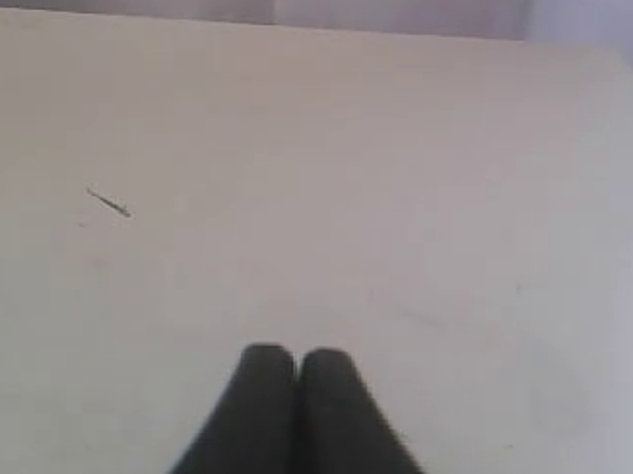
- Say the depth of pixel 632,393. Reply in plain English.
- That's 41.8 centimetres.
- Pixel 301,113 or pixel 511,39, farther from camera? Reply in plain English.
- The more distant is pixel 511,39.
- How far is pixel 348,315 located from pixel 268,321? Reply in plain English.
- It's about 34.6 centimetres.
